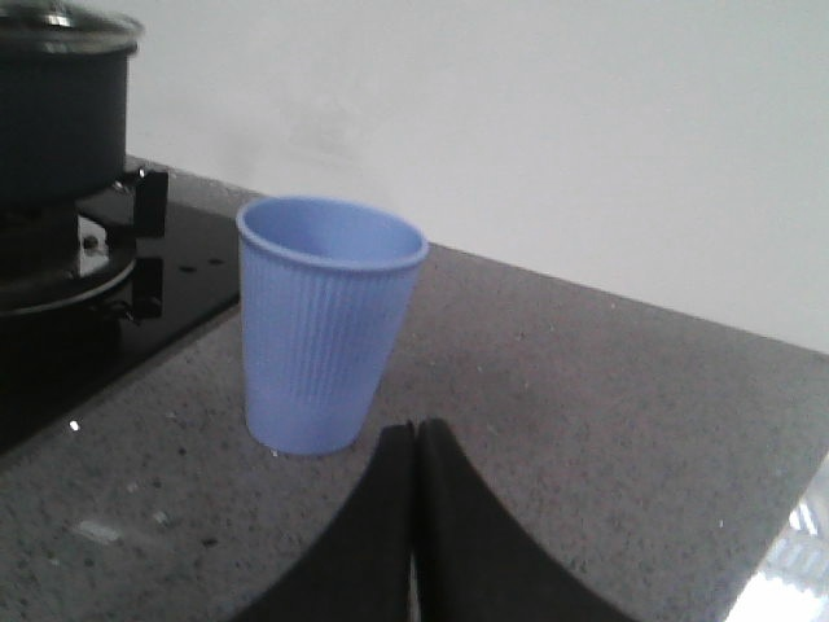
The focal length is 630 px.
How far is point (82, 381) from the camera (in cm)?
30.7
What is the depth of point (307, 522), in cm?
25.5
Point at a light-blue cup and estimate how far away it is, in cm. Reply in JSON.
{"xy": [329, 264], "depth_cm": 23.2}
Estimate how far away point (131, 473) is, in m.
0.26
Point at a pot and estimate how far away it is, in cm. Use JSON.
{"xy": [65, 52], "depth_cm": 30.6}
